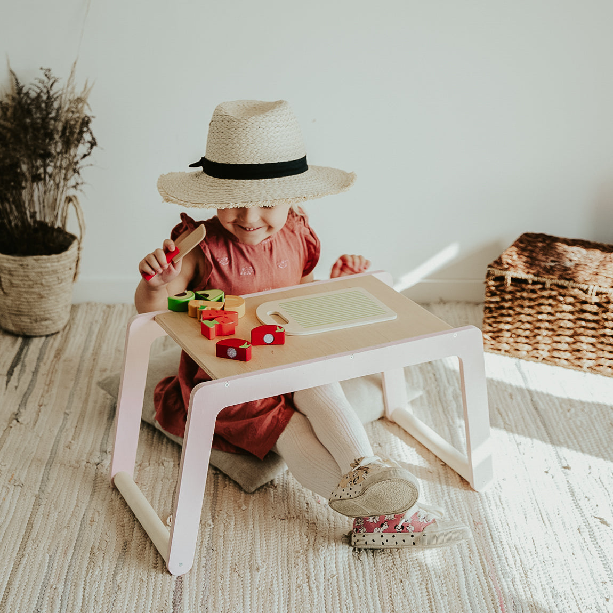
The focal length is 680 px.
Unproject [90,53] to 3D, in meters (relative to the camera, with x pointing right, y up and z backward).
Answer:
(-0.56, 0.66, -1.78)

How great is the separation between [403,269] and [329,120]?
0.51 meters

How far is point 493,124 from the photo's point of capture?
6.30ft

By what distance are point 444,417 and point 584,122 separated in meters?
0.99

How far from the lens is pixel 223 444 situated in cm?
134

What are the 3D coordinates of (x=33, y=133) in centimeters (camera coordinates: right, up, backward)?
(-68, 43, -169)

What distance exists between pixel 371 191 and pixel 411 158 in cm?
15

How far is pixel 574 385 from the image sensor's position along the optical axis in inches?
65.7

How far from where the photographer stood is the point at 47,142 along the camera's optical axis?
1.74 meters

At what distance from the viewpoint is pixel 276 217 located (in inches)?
48.7

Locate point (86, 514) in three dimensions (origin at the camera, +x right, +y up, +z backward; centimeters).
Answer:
(-39, -37, -121)

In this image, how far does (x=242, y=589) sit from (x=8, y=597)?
1.16 feet

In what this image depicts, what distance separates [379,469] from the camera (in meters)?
1.05

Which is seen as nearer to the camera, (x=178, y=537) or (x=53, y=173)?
(x=178, y=537)

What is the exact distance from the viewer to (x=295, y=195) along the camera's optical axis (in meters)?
1.15

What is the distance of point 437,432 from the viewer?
1483 millimetres

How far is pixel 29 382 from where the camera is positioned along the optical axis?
1.63 m

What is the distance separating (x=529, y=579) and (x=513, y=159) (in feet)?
4.11

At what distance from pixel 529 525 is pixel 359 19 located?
131cm

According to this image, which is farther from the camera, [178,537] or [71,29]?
[71,29]

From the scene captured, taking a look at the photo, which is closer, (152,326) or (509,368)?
(152,326)
